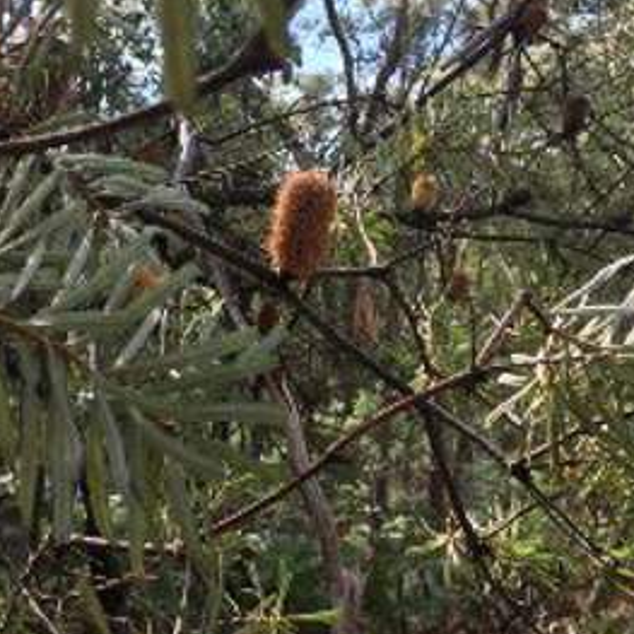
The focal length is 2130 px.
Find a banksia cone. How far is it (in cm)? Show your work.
Position in the image: (302, 225)
Edges: (290, 278), (312, 172)
Size in pixels = √((312 − 290)² + (278 − 172)²) = 108 px
True size ≈ 7.2 cm
Distance = focal length × true size / size in pixels = 2130 × 7.2 / 108 = 142.0 cm
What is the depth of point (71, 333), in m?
1.080
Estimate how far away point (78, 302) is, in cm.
108.6
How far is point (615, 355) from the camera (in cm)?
134.9
